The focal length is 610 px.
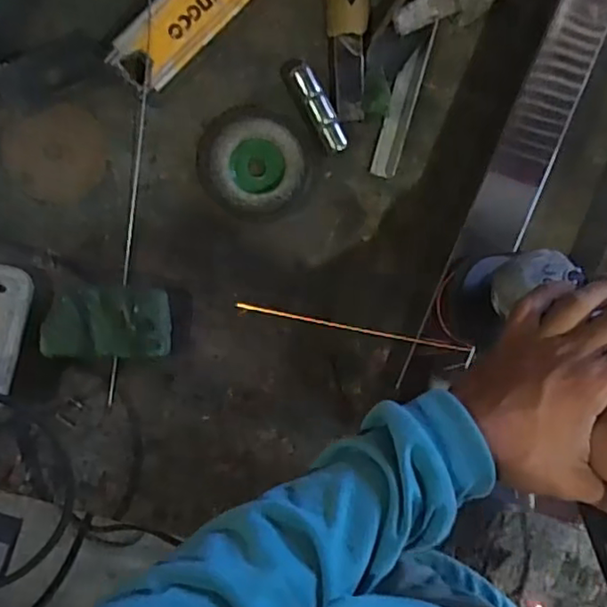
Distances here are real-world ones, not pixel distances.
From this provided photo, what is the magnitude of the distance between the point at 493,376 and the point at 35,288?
36.8cm

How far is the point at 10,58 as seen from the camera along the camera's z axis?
1.608 ft

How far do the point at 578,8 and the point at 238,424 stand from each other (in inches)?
17.87

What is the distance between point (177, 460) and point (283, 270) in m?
0.20

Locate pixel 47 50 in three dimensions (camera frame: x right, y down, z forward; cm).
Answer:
(-21.0, -20.8, 50.4)

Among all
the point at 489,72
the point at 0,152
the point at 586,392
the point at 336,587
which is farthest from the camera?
the point at 489,72

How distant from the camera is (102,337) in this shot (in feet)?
1.66

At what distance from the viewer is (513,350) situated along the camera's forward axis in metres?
0.39

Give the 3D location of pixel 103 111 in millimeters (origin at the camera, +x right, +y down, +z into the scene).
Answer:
(-171, -164, 524)

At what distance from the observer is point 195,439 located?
547mm

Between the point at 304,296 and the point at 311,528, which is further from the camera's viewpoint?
the point at 304,296

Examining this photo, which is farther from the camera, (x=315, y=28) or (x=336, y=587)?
(x=315, y=28)

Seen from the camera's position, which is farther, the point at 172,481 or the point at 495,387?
the point at 172,481

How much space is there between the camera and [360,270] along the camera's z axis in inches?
21.98

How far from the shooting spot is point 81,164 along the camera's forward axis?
0.52 metres

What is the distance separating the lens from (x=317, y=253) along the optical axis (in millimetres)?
555

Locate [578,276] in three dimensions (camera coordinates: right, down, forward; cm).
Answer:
(19.3, -1.9, 43.1)

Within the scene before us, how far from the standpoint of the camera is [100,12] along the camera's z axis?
515mm

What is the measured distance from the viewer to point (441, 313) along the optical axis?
20.03 inches

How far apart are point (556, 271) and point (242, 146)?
28.0cm

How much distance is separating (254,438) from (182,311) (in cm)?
13.2

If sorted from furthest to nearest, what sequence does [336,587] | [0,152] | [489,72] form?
[489,72]
[0,152]
[336,587]

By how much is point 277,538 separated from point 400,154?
36.5 centimetres
